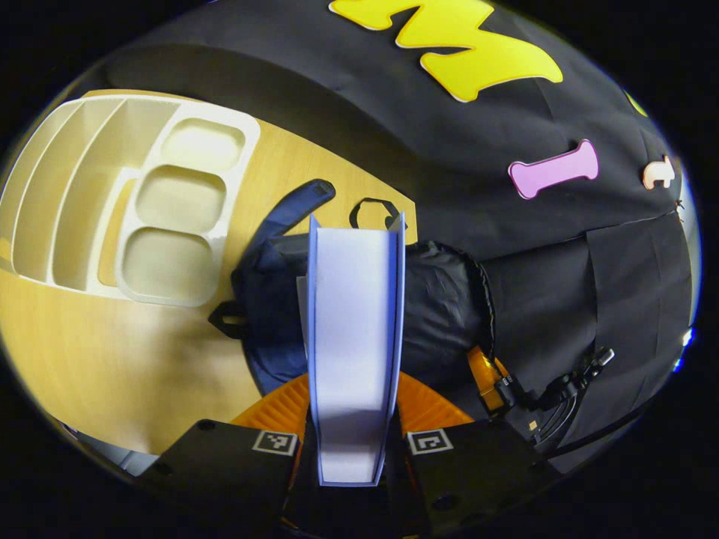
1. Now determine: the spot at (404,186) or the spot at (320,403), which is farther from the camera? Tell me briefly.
My answer is the spot at (404,186).
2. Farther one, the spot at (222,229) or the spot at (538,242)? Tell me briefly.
That would be the spot at (538,242).
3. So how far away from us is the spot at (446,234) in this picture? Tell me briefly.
Looks like 75.6 cm.
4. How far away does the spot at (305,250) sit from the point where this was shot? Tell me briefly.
Roughly 40.0 cm.
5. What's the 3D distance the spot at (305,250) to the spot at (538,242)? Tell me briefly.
Estimated: 76.5 cm.
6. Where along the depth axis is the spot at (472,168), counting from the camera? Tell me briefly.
It's roughly 51.0 cm from the lens.
